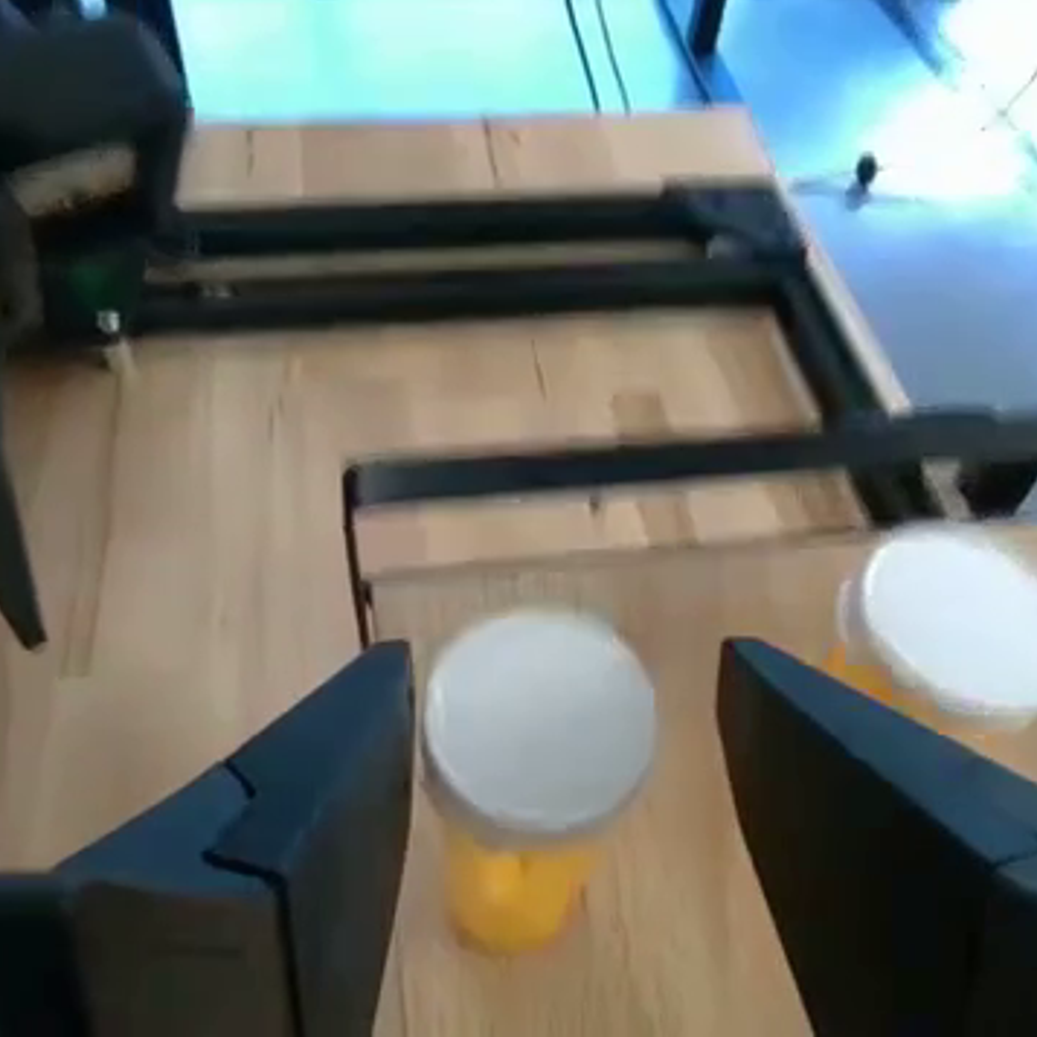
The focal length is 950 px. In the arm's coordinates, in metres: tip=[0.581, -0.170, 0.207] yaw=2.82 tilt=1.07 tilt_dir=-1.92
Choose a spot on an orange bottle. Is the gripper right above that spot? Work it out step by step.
Orange bottle: at (533, 777)
Spot straight below the gripper: (583, 676)
Error right in the image: about -0.006 m
Error up in the image: about -0.014 m
Image right, in the arm's axes = (cos(yaw), sin(yaw)) = (cos(2.82), sin(2.82)) = (-0.949, 0.316)
Image up, in the arm's axes = (-sin(yaw), cos(yaw)) = (-0.316, -0.949)
Move = error right * image right + error up * image up = -0.006 * (-0.949, 0.316) + (-0.014) * (-0.316, -0.949) = (0.010, 0.011) m
Goal = tip + move = (0.581, -0.170) + (0.010, 0.011) = (0.591, -0.159) m
Length of the move = sqrt(0.010^2 + 0.011^2) = 0.015 m
Lined up (within 0.02 m)? 0.015 < 0.02, so yes
